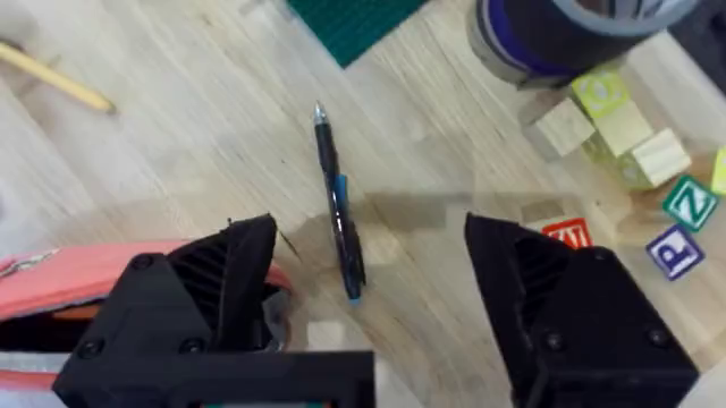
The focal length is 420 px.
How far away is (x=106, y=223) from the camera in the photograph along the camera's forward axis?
0.31 meters

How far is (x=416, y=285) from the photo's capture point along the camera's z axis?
0.990 feet

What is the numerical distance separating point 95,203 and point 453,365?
11.32 inches

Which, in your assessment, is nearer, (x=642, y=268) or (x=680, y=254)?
(x=680, y=254)

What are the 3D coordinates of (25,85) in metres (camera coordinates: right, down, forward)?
(-0.256, -0.084, 0.309)

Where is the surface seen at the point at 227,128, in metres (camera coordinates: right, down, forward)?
(-0.104, -0.052, 0.307)

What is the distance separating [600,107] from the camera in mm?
276

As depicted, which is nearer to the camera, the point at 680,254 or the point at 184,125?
the point at 680,254

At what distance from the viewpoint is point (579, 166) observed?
0.30 meters

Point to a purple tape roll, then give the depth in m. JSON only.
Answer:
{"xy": [555, 33], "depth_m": 0.228}

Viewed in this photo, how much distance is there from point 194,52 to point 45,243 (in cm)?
17.9

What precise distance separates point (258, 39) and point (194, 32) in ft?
0.16

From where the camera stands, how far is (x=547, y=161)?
11.86 inches

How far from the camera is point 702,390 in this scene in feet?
0.94

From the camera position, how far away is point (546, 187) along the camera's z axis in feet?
0.99

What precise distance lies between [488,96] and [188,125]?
22.2 centimetres

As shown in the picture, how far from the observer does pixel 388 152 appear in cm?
30.5
